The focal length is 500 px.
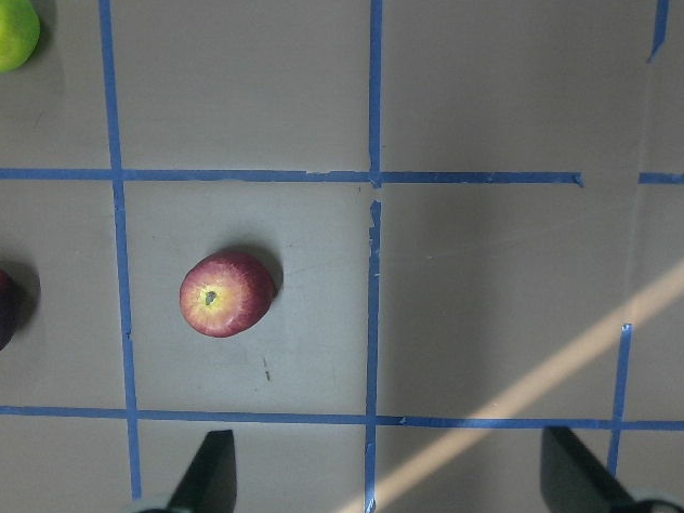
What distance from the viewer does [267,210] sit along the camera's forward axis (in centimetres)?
47.0

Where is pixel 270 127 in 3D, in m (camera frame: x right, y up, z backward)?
(-0.065, 0.117, -0.456)

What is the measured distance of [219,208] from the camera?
471 mm

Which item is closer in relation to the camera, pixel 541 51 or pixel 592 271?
pixel 541 51

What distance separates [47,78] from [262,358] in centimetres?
32.6

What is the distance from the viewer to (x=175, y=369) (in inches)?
19.69

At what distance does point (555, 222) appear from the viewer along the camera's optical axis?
459mm

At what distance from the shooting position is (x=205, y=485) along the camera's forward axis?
0.385 feet

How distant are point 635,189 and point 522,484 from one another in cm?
30.7

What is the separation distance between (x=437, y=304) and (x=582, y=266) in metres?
0.14

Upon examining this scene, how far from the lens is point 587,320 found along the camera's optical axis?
0.47m

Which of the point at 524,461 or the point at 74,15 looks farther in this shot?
the point at 524,461

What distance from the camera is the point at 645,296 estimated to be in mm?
467

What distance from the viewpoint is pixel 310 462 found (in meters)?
0.51

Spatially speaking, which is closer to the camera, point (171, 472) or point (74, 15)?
point (74, 15)

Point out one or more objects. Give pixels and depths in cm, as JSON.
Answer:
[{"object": "red apple", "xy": [225, 294], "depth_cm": 42.2}]

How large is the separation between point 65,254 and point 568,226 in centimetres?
47.5

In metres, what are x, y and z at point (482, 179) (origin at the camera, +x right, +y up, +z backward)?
(0.127, 0.070, -0.456)
